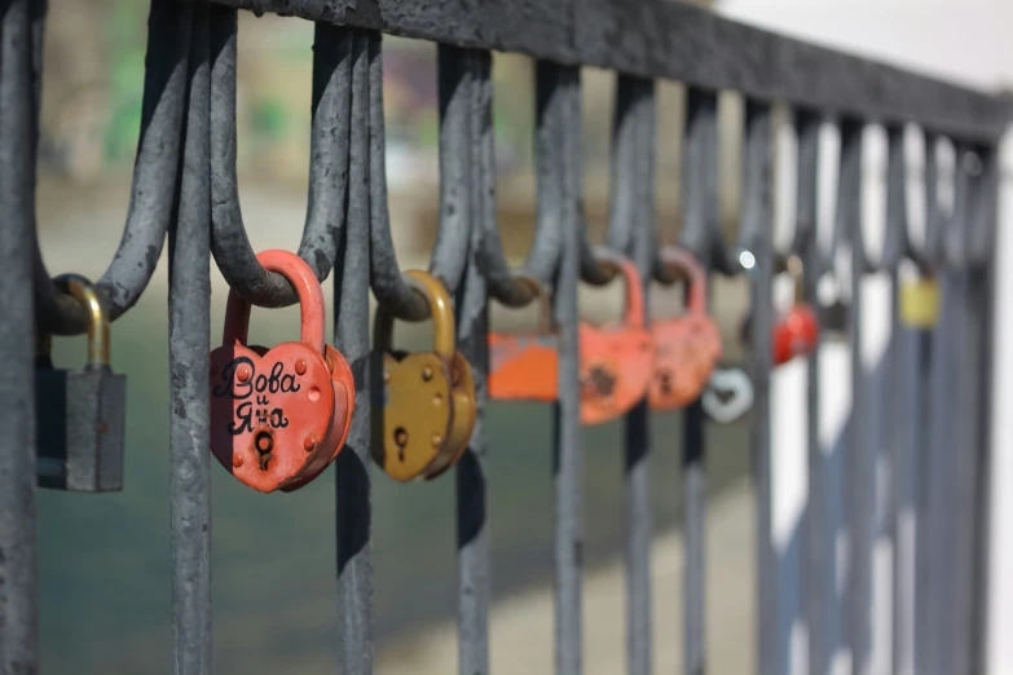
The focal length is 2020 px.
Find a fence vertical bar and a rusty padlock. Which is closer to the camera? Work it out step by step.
Fence vertical bar: pixel (986, 393), depth ≈ 165.4 cm
Rusty padlock: pixel (278, 393), depth ≈ 75.2 cm
Compare the depths: 75.2 < 165.4
Closer to the camera: rusty padlock
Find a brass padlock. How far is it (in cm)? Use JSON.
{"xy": [79, 409], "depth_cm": 69.0}
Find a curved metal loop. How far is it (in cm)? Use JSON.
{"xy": [320, 162], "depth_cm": 80.0}
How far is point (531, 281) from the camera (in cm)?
92.6
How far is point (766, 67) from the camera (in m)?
1.14
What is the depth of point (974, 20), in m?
1.66
